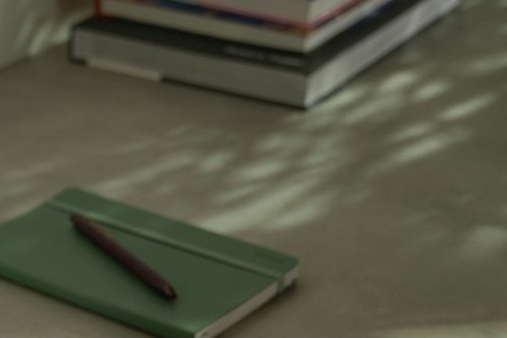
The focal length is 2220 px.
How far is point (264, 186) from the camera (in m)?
1.503
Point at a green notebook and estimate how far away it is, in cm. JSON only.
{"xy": [117, 290], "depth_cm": 134.8}
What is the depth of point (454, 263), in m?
1.375
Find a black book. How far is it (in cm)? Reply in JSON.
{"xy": [258, 61], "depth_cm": 165.4}
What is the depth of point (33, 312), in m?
1.353
